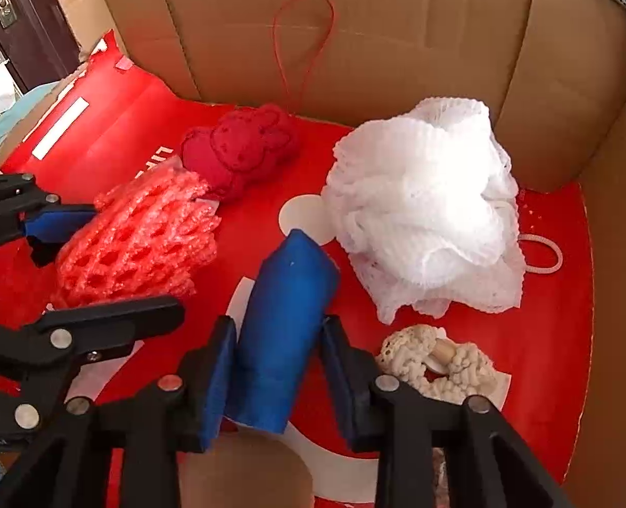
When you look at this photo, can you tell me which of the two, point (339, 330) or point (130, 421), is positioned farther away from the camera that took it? point (339, 330)
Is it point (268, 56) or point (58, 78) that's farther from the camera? point (58, 78)
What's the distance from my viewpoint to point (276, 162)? 169 mm
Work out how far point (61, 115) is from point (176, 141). 99 mm
